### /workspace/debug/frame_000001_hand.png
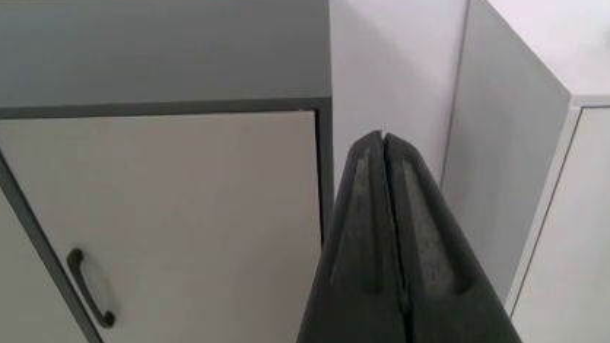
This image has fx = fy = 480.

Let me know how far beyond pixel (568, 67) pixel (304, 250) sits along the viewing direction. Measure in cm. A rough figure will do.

8 centimeters

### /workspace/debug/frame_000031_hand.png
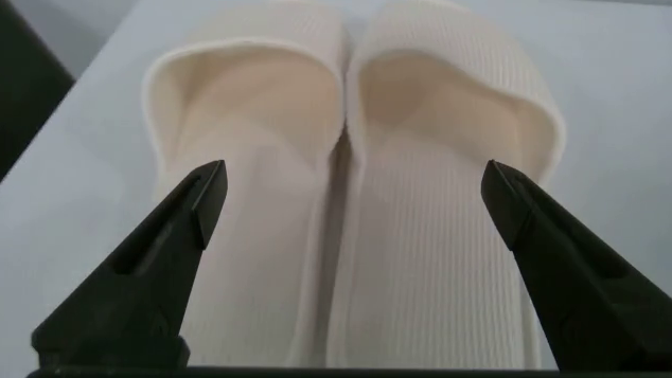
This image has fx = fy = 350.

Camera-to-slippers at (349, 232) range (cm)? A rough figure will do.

22 centimeters

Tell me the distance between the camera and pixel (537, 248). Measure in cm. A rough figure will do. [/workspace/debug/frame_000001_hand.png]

44 centimeters

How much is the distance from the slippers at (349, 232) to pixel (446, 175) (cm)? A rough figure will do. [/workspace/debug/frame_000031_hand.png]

8 centimeters

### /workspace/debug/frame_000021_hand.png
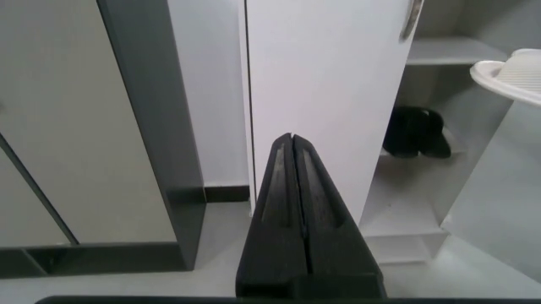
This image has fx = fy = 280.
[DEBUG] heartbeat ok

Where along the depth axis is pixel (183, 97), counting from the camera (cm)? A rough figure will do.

71 centimeters

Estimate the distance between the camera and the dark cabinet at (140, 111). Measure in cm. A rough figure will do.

47 centimeters

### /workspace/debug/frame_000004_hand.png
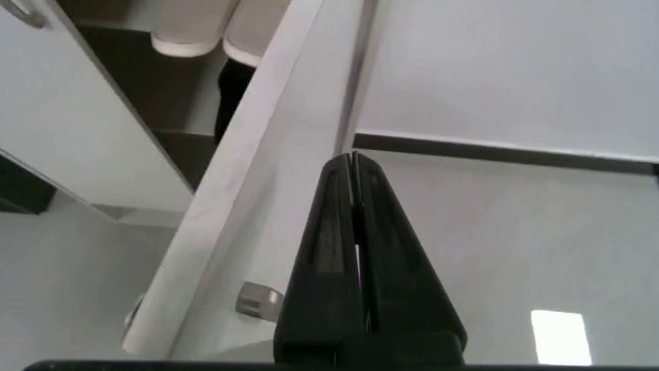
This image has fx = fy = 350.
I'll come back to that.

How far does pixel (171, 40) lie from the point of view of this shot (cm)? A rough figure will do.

38 centimeters

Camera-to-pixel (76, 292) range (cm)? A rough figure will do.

82 centimeters

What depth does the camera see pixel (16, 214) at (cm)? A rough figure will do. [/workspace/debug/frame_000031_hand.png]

23 centimeters

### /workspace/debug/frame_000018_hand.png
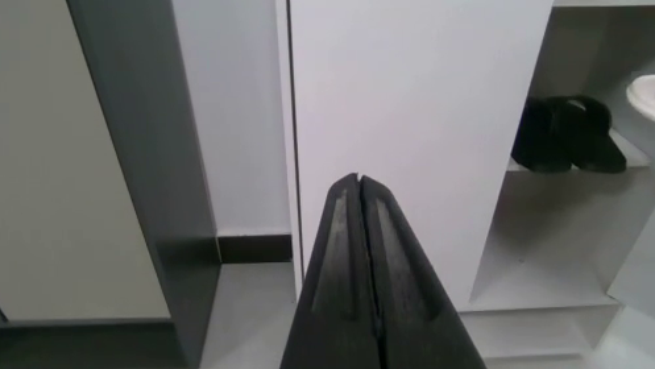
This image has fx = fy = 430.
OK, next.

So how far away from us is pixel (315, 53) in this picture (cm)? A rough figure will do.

42 centimeters

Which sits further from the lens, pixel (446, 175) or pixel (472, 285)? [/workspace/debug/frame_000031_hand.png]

Pixel (446, 175)

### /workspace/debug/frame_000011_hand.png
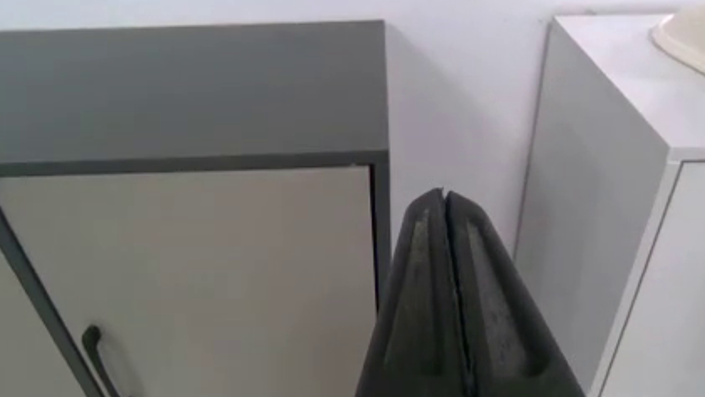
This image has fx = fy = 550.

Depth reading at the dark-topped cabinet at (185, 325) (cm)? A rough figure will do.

45 centimeters

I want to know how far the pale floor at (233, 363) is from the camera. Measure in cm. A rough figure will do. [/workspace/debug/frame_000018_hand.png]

72 centimeters

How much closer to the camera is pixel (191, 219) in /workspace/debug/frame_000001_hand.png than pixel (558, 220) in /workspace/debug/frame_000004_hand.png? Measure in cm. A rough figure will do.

52 centimeters

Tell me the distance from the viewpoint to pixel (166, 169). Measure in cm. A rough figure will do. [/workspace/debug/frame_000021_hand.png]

59 centimeters

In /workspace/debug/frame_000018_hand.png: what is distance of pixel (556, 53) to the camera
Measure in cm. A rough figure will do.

70 centimeters

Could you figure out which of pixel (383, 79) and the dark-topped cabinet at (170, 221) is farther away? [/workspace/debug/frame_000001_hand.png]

Pixel (383, 79)

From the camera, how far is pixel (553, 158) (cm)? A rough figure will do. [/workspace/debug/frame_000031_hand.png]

24 centimeters

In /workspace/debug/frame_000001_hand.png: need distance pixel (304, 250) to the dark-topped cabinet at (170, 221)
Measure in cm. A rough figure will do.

12 centimeters

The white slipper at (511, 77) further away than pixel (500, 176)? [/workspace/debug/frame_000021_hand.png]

No

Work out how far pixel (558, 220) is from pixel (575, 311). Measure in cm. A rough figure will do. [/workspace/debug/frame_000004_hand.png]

24 centimeters

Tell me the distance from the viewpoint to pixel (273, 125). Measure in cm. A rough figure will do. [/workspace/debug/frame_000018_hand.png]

76 centimeters

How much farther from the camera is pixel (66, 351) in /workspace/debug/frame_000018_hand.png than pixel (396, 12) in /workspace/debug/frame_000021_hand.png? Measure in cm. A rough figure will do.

33 centimeters

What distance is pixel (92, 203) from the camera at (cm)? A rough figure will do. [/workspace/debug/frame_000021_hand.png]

59 centimeters

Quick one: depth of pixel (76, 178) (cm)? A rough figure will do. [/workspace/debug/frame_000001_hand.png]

41 centimeters

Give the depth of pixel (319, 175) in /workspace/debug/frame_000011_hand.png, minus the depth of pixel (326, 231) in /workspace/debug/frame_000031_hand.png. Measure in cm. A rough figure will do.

15 centimeters

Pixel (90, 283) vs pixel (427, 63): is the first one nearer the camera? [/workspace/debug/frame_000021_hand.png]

No

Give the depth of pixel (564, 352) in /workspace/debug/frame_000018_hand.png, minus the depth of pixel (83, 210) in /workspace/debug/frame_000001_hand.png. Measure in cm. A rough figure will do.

27 centimeters

